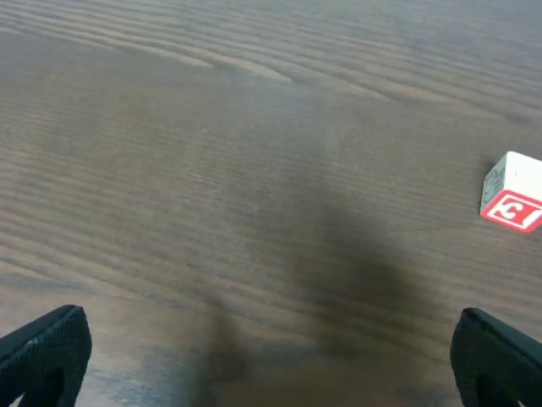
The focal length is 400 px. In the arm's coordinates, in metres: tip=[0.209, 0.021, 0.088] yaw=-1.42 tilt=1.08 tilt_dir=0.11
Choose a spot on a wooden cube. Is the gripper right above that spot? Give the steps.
Wooden cube: pixel (521, 188)
Going straight down, the gripper lands at: (250, 393)
Error right in the picture ~ 0.144 m
Error up in the picture ~ 0.098 m
Picture right, in the arm's axes = (cos(yaw), sin(yaw)) = (cos(-1.42), sin(-1.42)) = (0.150, -0.989)
Picture up, in the arm's axes = (-sin(yaw), cos(yaw)) = (0.989, 0.150)
Move = error right * picture right + error up * picture up = 0.144 * (0.150, -0.989) + 0.098 * (0.989, 0.150) = (0.119, -0.128) m
Target = tip + move = (0.209, 0.021) + (0.119, -0.128) = (0.328, -0.107) m
Length of the move = sqrt(0.119**2 + (-0.128)**2) = 0.175 m
Lined up (within 0.02 m)? 0.175 >= 0.02, so no
